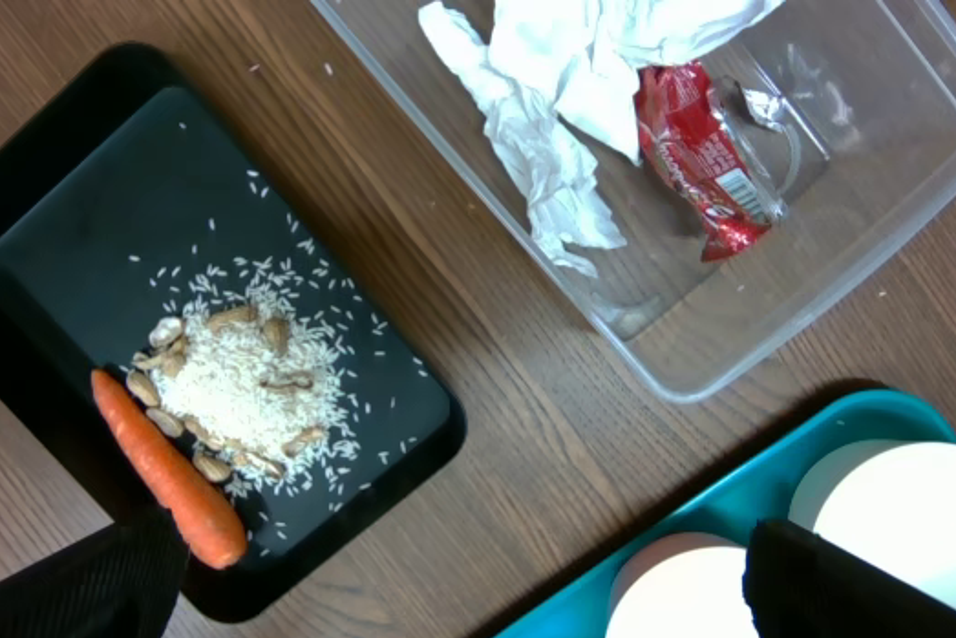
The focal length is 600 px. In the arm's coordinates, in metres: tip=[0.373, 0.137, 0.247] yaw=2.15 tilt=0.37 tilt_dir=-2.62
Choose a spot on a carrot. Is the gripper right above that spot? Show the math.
Carrot: at (211, 529)
Where the gripper would land: (456, 349)
Gap right in the picture ~ -0.135 m
Gap up in the picture ~ -0.098 m
Picture right, in the arm's axes = (cos(yaw), sin(yaw)) = (cos(2.15), sin(2.15)) = (-0.547, 0.837)
Picture up, in the arm's axes = (-sin(yaw), cos(yaw)) = (-0.837, -0.547)
Move = gap right * picture right + gap up * picture up = -0.135 * (-0.547, 0.837) + (-0.098) * (-0.837, -0.547) = (0.156, -0.059) m
Target = tip + move = (0.373, 0.137) + (0.156, -0.059) = (0.529, 0.078) m
Distance to move = sqrt(0.156**2 + (-0.059)**2) = 0.167 m
Lined up (within 0.02 m)? 0.167 >= 0.02, so no
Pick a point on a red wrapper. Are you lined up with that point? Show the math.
Red wrapper: at (690, 152)
Where the gripper would land: (456, 349)
Gap right in the picture ~ 0.123 m
Gap up in the picture ~ 0.110 m
Picture right, in the arm's axes = (cos(yaw), sin(yaw)) = (cos(2.15), sin(2.15)) = (-0.547, 0.837)
Picture up, in the arm's axes = (-sin(yaw), cos(yaw)) = (-0.837, -0.547)
Move = gap right * picture right + gap up * picture up = 0.123 * (-0.547, 0.837) + 0.110 * (-0.837, -0.547) = (-0.159, 0.043) m
Target = tip + move = (0.373, 0.137) + (-0.159, 0.043) = (0.214, 0.180) m
Distance to move = sqrt((-0.159)**2 + 0.043**2) = 0.165 m
Lined up (within 0.02 m)? 0.165 >= 0.02, so no
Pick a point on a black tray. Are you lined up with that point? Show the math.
Black tray: at (105, 185)
Where the gripper would land: (456, 349)
Gap right in the picture ~ -0.199 m
Gap up in the picture ~ 0.091 m
Picture right, in the arm's axes = (cos(yaw), sin(yaw)) = (cos(2.15), sin(2.15)) = (-0.547, 0.837)
Picture up, in the arm's axes = (-sin(yaw), cos(yaw)) = (-0.837, -0.547)
Move = gap right * picture right + gap up * picture up = -0.199 * (-0.547, 0.837) + 0.091 * (-0.837, -0.547) = (0.033, -0.216) m
Target = tip + move = (0.373, 0.137) + (0.033, -0.216) = (0.406, -0.079) m
Distance to move = sqrt(0.033**2 + (-0.216)**2) = 0.219 m
Lined up (within 0.02 m)? 0.219 >= 0.02, so no
